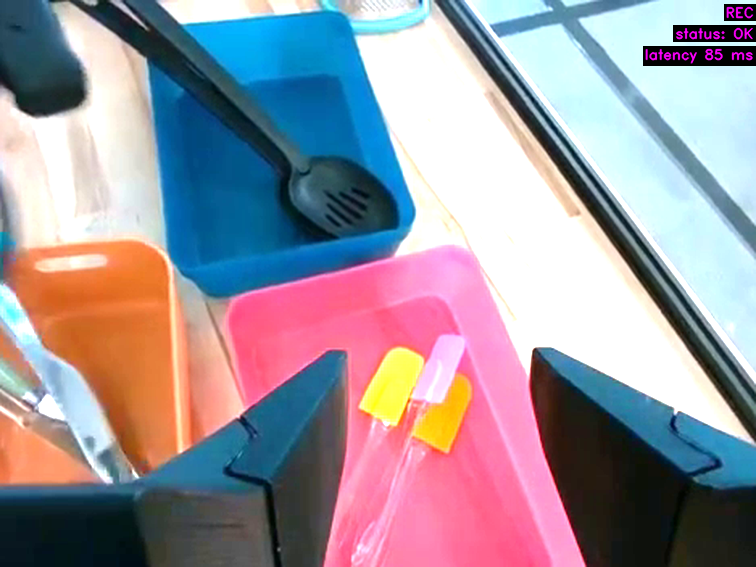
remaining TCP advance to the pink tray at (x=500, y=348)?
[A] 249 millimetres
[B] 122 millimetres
A

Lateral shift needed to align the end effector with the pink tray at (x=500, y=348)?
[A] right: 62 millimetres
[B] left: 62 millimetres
A

